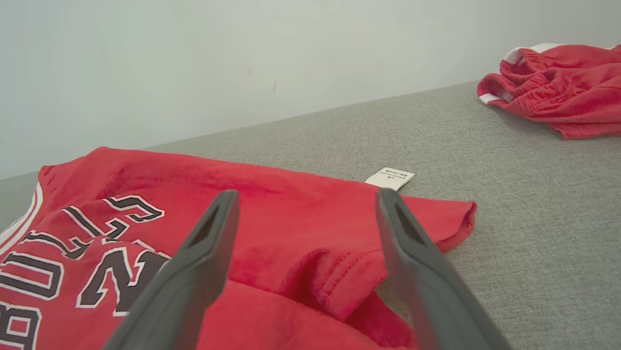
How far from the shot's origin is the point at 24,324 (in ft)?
0.69

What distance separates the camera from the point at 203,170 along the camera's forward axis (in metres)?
0.30

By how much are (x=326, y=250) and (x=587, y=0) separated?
616 mm

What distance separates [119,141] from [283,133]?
0.44m

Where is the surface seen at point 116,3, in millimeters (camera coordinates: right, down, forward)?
(-312, -275, 560)

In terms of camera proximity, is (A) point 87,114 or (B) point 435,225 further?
(A) point 87,114

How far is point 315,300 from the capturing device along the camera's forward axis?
0.531 feet

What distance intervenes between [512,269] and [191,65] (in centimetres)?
57.7

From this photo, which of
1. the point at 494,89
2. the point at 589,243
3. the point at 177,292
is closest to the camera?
the point at 177,292

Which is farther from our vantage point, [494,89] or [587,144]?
[494,89]

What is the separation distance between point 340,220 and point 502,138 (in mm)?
163

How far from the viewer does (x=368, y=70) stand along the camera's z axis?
58.2 cm

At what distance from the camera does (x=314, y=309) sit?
6.30 inches

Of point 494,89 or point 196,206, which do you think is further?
point 494,89

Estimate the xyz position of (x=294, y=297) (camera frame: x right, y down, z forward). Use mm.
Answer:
(-8, 60, 165)

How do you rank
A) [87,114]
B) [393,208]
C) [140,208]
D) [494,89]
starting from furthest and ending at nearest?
[87,114]
[494,89]
[140,208]
[393,208]

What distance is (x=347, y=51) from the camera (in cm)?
57.1

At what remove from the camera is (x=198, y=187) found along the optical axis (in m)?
0.30

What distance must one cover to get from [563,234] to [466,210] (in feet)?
0.19

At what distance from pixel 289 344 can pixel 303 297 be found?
24 mm

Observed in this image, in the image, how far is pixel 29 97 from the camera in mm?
648

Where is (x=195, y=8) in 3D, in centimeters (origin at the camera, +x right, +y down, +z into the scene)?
(-18.3, -26.4, 55.6)

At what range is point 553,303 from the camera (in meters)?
0.16
